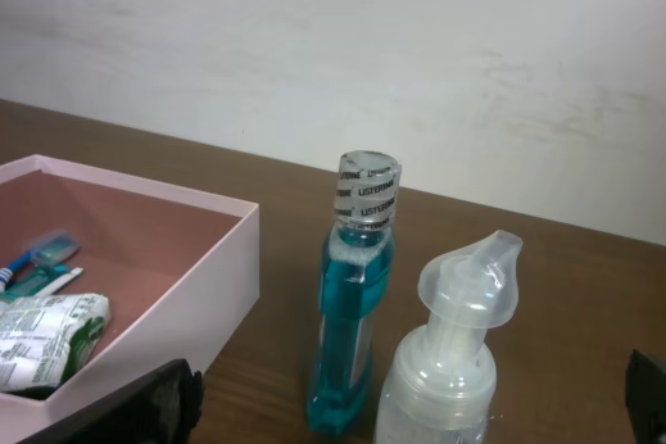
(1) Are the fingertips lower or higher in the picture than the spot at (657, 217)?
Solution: In the picture, the fingertips appear lower than the spot at (657, 217).
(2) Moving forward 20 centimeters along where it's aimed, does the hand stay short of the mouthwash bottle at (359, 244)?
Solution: no
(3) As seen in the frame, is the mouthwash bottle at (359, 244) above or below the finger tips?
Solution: The mouthwash bottle at (359, 244) appears above the finger tips in the frame.
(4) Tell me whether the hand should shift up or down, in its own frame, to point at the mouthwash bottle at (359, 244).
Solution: The gripper should go down.
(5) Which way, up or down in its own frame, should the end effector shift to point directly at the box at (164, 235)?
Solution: It's down in the gripper's frame.
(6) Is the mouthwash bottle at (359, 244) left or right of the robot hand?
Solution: Easy: left.
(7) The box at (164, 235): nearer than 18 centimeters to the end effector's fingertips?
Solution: no
